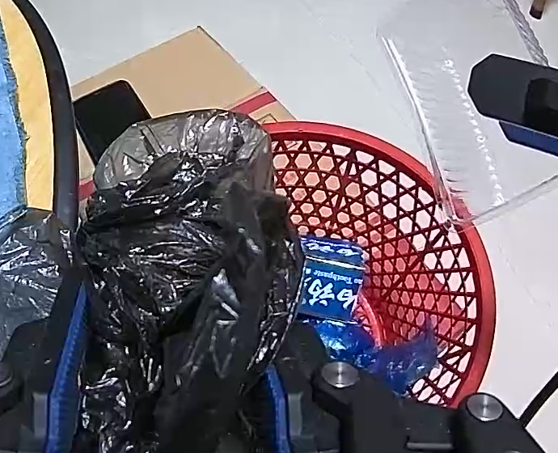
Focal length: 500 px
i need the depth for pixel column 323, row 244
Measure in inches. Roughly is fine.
15 in.

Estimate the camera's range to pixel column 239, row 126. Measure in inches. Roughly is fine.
5 in.

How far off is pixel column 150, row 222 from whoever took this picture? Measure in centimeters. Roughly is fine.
12 cm.

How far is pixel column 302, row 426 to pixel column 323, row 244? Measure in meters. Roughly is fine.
0.31 m.

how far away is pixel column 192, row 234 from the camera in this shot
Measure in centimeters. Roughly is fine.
12 cm.

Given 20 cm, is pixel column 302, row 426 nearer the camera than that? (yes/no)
Yes.

